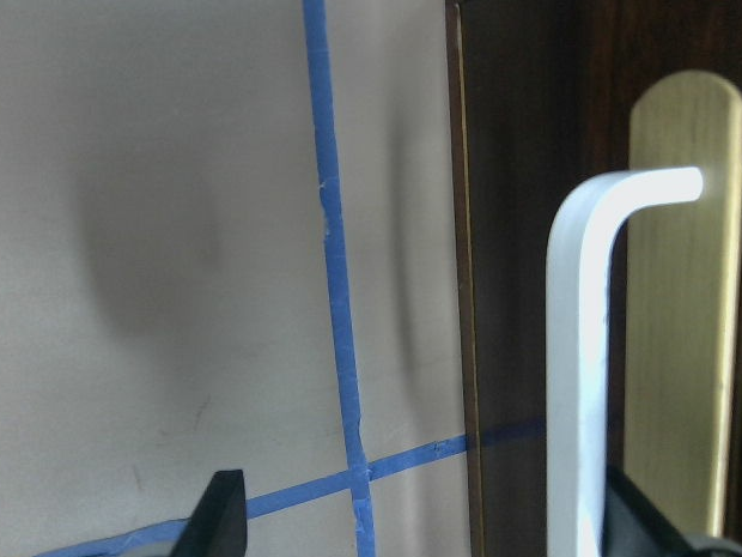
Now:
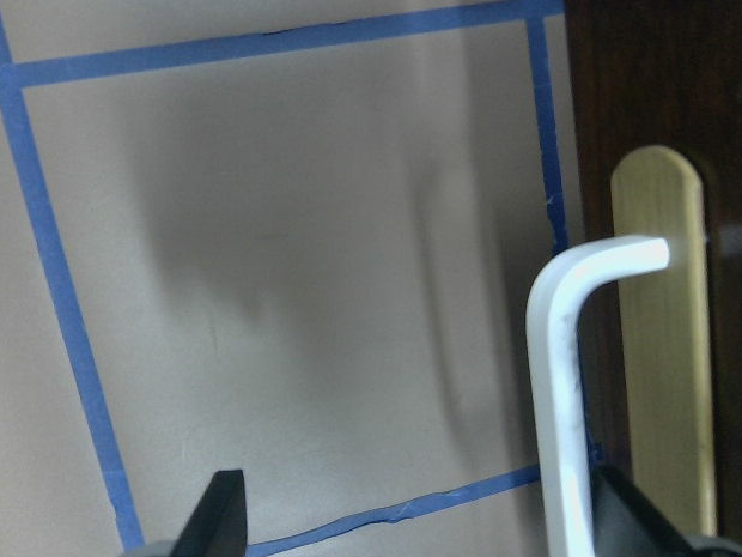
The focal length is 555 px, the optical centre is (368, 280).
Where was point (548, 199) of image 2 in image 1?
[322, 183]
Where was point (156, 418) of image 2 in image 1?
out of view
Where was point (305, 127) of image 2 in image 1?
[4, 59]
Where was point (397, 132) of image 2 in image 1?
[134, 82]
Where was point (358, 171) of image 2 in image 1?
[78, 124]
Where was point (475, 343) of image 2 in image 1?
[229, 343]
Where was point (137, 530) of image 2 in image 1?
out of view
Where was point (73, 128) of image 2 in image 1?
out of view
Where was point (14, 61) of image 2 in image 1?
out of view
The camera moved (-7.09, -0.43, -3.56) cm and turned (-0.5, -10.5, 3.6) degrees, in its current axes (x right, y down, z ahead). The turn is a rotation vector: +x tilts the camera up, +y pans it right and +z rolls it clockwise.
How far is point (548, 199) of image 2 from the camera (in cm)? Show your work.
Same point in image 1: (322, 183)
Lens distortion: small
With the camera's turn undone = (322, 183) rotated by (0.5, 10.5, -3.6) degrees = (418, 178)
Disparity in x = 418 - 548 = -130 px
Pixels from centre = 418 - 368 = 50 px
Depth = (focal length * move right - pixels from centre * move ahead) / disparity = (555 * (-7.09) - 50 * (-3.56)) / (-130) = (-3934.95 - (-178)) / (-130) = -3756.95 / (-130) = 28.9 cm
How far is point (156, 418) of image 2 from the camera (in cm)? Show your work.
Same point in image 1: out of view, so can't triangulate
Depth ~ 26.6 cm
